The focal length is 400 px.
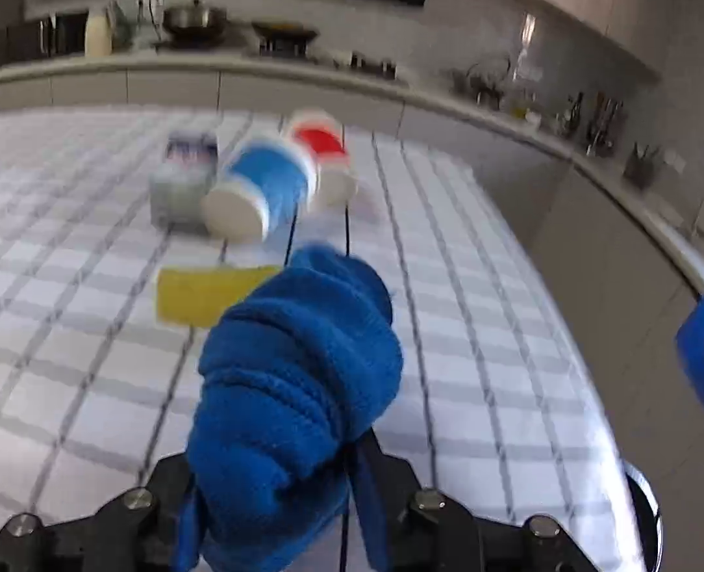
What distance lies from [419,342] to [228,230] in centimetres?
14.9

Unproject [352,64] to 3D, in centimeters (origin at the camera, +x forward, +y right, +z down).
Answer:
(158.6, 4.4, -99.3)

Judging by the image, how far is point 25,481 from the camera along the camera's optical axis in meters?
0.113

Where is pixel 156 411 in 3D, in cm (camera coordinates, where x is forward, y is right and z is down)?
(16.5, -9.1, 5.9)

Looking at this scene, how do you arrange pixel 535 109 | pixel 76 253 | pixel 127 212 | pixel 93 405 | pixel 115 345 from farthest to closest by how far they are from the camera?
pixel 535 109, pixel 127 212, pixel 76 253, pixel 115 345, pixel 93 405

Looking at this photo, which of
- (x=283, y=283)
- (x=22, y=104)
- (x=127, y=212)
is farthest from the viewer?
(x=22, y=104)

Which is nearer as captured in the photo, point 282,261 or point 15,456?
point 15,456

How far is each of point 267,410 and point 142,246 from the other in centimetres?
22.5

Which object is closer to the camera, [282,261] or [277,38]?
[282,261]

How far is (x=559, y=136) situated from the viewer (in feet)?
6.005

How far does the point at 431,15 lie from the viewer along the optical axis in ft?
5.405

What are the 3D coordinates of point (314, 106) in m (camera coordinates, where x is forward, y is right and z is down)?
(1.476, -0.124, -0.719)

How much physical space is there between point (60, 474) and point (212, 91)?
1.603 m

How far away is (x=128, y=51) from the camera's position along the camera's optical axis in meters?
1.367

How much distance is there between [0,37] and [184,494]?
2477 mm

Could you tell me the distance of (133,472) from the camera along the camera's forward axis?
0.452ft

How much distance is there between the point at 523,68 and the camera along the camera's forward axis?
1797 millimetres

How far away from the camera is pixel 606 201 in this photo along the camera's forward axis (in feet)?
4.480

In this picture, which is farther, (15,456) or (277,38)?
(277,38)

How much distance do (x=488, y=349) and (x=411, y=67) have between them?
197.0 centimetres

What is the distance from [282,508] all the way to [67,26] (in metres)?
2.135

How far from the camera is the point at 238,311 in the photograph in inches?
3.88

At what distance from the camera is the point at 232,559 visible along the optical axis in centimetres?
8.1
